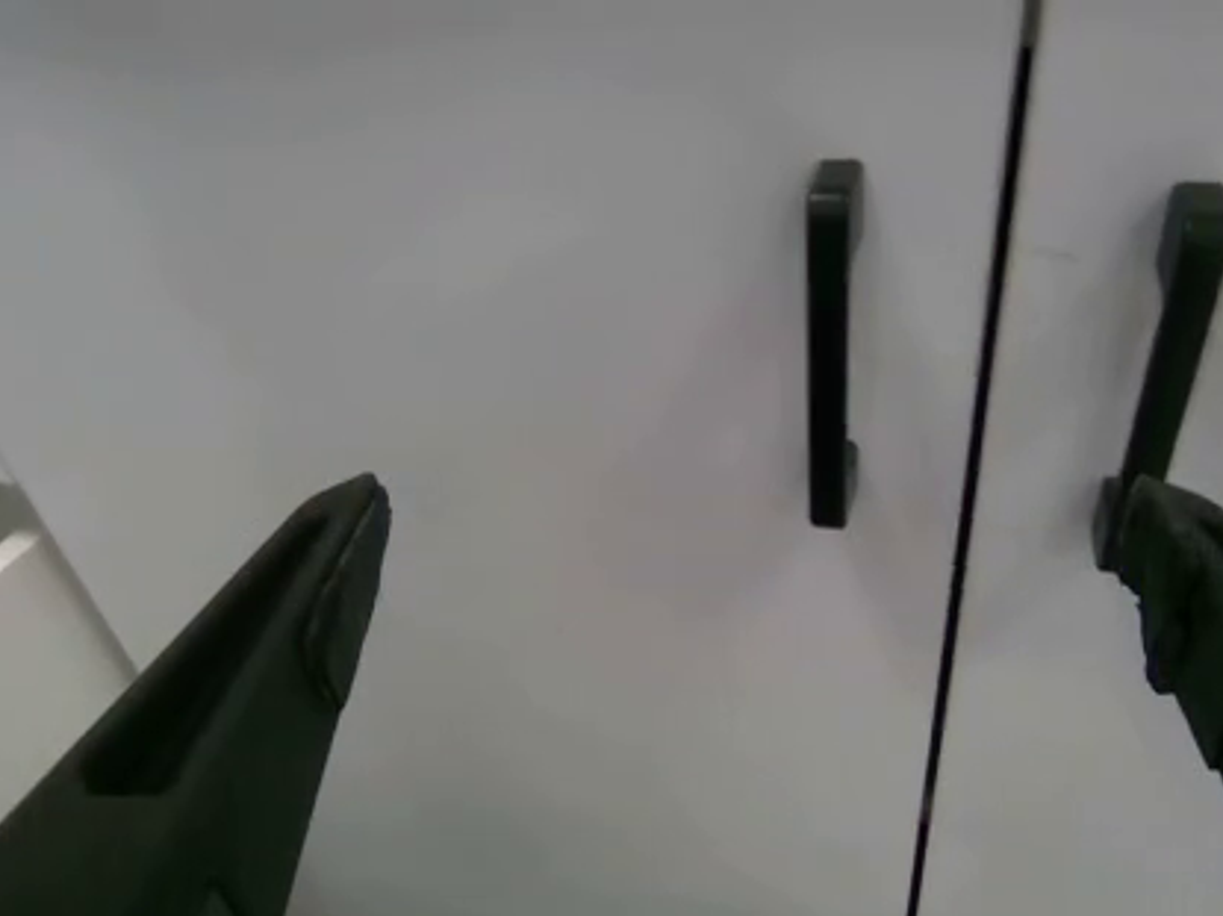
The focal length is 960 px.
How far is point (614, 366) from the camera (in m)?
0.287
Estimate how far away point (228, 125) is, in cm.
26.8
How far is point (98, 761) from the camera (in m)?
0.078
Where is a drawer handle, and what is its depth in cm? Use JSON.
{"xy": [832, 210], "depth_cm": 21.8}
